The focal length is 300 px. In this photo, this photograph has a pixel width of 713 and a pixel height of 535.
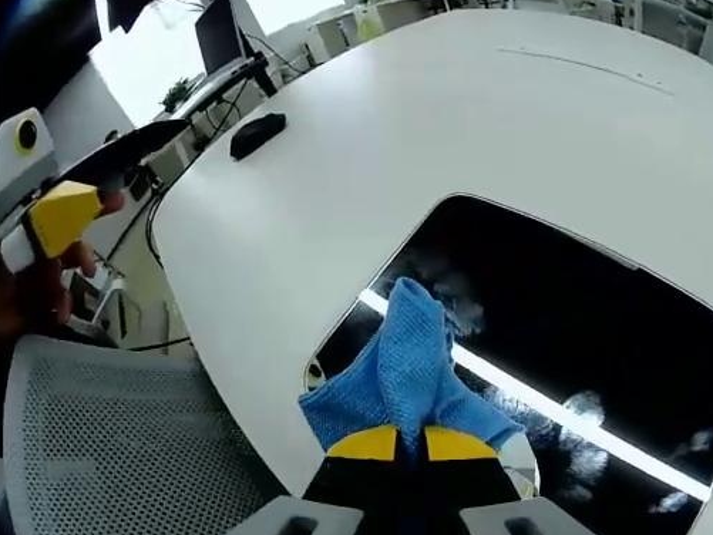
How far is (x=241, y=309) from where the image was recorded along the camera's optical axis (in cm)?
21.7

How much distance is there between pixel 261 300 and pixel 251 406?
0.077 meters

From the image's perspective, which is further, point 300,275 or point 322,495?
point 300,275

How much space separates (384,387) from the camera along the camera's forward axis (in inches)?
3.97

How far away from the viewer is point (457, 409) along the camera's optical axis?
9.8 centimetres

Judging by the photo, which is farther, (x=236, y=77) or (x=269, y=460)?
(x=236, y=77)

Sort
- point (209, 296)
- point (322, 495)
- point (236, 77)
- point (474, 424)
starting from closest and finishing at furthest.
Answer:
point (322, 495)
point (474, 424)
point (209, 296)
point (236, 77)

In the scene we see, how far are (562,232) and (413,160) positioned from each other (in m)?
0.139

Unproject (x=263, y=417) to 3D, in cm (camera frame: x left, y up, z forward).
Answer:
(5.8, -8.8, 15.7)

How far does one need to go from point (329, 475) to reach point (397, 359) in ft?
0.161

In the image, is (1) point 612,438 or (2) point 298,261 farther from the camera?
(2) point 298,261

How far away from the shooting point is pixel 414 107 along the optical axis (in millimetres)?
302

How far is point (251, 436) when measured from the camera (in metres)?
0.153

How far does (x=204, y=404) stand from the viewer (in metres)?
0.184

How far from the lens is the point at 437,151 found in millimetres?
235

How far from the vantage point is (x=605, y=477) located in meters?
0.067

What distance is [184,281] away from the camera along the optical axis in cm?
28.4

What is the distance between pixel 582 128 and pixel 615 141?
0.111ft

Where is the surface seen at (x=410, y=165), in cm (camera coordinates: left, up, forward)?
(-4.3, 8.5, 23.6)

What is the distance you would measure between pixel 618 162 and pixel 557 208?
9.0cm

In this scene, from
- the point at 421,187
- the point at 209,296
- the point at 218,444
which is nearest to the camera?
the point at 218,444

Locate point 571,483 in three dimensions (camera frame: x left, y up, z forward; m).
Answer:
(-0.086, -0.088, 0.074)

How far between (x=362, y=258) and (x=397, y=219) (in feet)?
0.123
